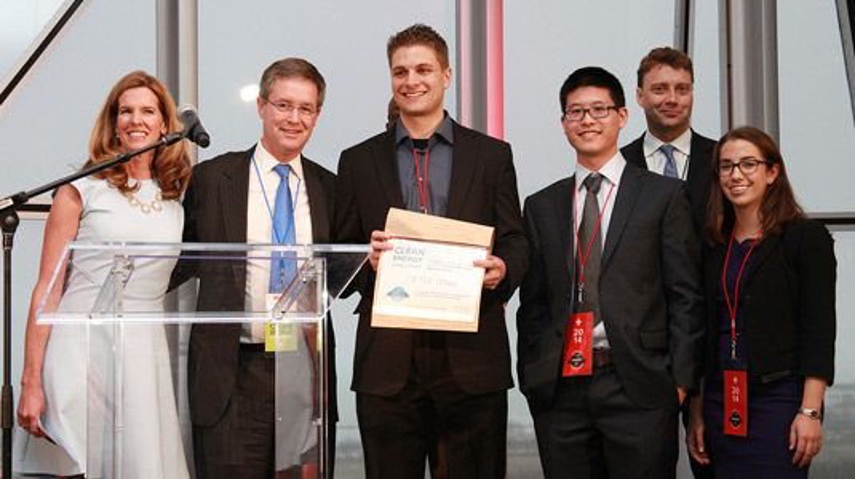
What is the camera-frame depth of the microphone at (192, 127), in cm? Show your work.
Edge pixels: (183, 107), (205, 148)
True span across the line of sight ≈ 12.3 cm
Span in pixels = √((205 − 183)² + (148 − 107)²) = 47 px
Focal length ≈ 960 px
Depth = focal length × true span ÷ span in pixels = 960 × 12.3 ÷ 47 = 251.2 cm
